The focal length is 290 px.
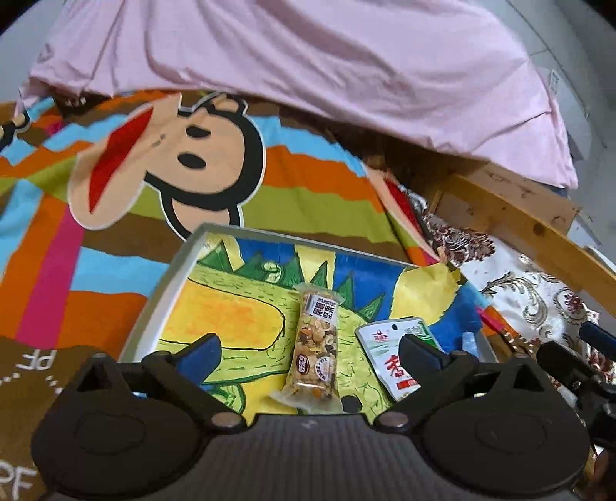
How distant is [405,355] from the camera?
4.91 inches

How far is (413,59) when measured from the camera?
1.542 feet

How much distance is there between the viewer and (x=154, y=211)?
324mm

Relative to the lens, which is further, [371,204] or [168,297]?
[371,204]

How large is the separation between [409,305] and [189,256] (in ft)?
0.92

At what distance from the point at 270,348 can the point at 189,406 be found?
196mm

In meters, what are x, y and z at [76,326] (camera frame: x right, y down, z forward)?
(-0.201, 0.051, 0.180)

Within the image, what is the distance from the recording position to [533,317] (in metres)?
0.34

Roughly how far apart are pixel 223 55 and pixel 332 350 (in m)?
0.62

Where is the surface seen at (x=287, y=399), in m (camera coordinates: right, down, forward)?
(-0.018, 0.097, 0.196)

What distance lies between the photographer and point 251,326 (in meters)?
0.27

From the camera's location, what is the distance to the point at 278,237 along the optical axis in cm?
35.3

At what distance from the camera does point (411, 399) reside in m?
0.07

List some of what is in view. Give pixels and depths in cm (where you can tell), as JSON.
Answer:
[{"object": "clear-wrapped nut bar", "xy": [316, 347]}, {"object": "shallow grey-rimmed tray", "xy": [161, 292], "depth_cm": 24.3}, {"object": "cartoon monkey", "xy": [184, 153], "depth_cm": 38.1}]

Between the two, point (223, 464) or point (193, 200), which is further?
point (193, 200)

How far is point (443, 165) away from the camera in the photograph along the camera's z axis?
0.67 meters

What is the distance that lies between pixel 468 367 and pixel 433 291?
30.6 cm

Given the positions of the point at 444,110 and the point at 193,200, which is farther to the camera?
the point at 444,110
